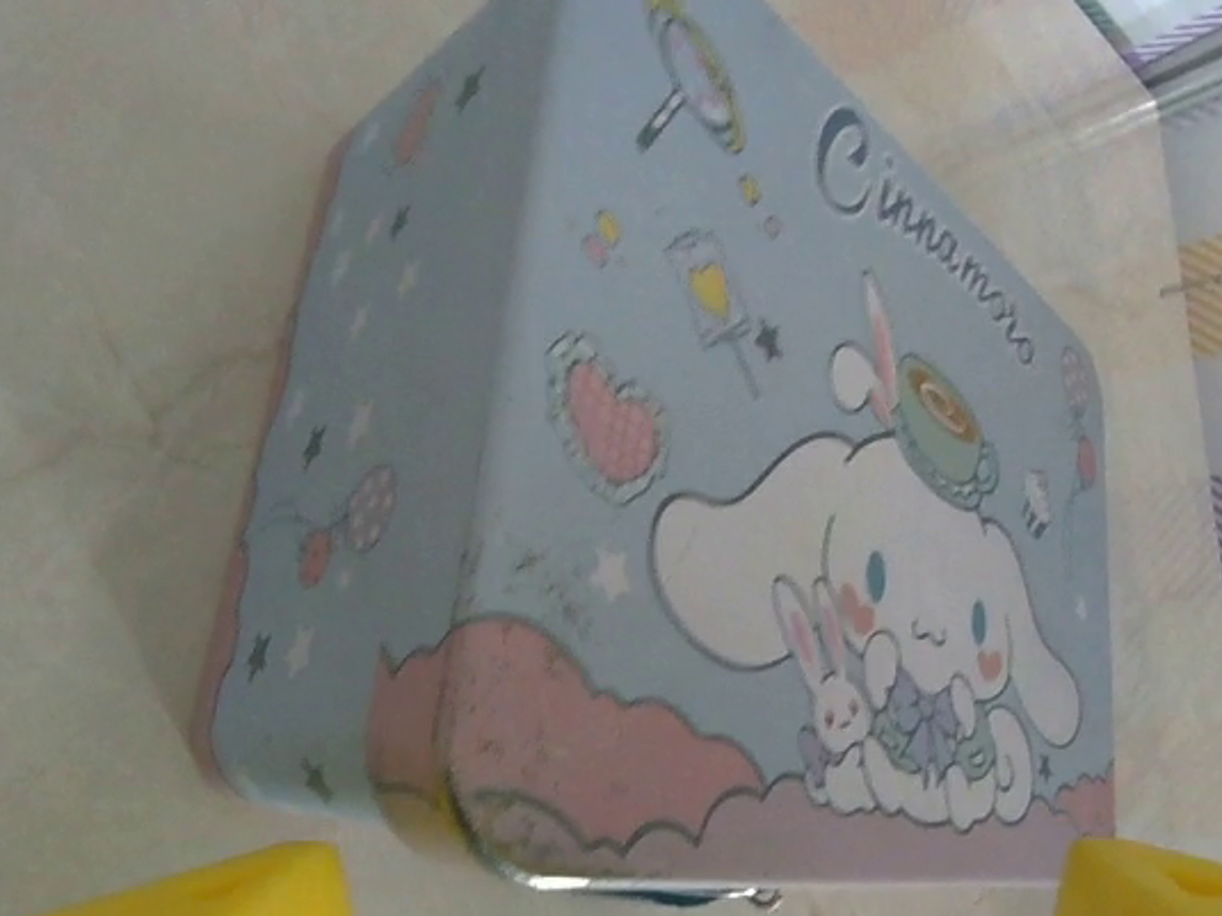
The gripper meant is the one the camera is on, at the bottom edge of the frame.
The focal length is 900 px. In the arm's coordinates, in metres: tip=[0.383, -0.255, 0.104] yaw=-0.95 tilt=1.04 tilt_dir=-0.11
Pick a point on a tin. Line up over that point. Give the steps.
Tin: pixel (665, 458)
Going straight down, the gripper lands at: (651, 885)
Gap right in the picture ≈ 0.000 m
Gap up in the picture ≈ 0.048 m
Picture right, in the arm's axes = (cos(yaw), sin(yaw)) = (cos(-0.95), sin(-0.95)) = (0.582, -0.813)
Picture up, in the arm's axes = (-sin(yaw), cos(yaw)) = (0.813, 0.582)
Move = gap right · picture right + gap up · picture up = 0.000 · (0.582, -0.813) + 0.048 · (0.813, 0.582) = (0.039, 0.028) m
New position = tip + move = (0.383, -0.255) + (0.039, 0.028) = (0.422, -0.227) m
Distance to move = √(0.039² + 0.028²) = 0.048 m
Lined up before the move (within 0.02 m)? 0.048 ≥ 0.02, so no
